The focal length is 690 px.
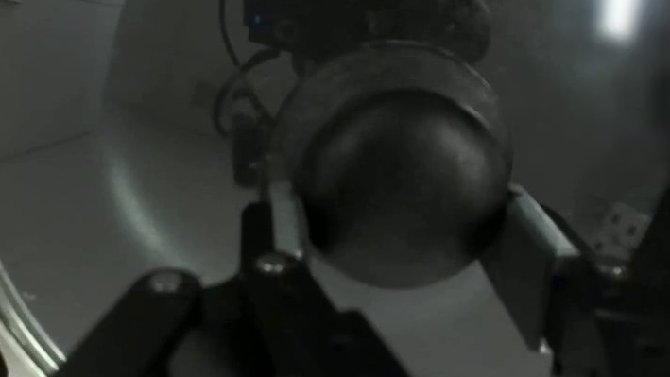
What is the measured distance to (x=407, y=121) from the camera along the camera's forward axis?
151mm

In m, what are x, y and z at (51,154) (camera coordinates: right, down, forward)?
(-0.088, -0.010, 0.208)

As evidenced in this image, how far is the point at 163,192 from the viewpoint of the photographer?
21.4 centimetres

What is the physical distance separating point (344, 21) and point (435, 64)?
0.157 ft

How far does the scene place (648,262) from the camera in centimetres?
22.5

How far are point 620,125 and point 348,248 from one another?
0.106m

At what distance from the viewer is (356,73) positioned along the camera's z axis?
162mm

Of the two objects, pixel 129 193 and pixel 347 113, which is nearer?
pixel 347 113

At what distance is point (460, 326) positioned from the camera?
0.225 meters

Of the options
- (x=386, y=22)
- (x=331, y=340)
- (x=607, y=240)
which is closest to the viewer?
(x=331, y=340)

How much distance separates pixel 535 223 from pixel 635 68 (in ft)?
0.285

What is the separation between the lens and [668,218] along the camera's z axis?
22.3 centimetres

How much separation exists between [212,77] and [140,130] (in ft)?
0.092

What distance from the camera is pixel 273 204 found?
15.4 centimetres

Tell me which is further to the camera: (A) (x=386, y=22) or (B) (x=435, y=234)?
(A) (x=386, y=22)

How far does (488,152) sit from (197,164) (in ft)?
0.311

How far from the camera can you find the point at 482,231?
0.157 m

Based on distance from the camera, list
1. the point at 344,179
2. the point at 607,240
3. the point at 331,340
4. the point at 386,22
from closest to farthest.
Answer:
the point at 331,340
the point at 344,179
the point at 386,22
the point at 607,240

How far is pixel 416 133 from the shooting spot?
0.495 ft

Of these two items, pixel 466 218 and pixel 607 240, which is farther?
pixel 607 240

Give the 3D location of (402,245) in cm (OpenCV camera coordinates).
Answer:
(1.4, 1.2, 15.4)

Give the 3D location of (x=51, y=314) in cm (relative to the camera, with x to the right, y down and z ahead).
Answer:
(-9.1, 4.1, 21.7)

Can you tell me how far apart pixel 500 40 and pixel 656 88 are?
1.89 inches
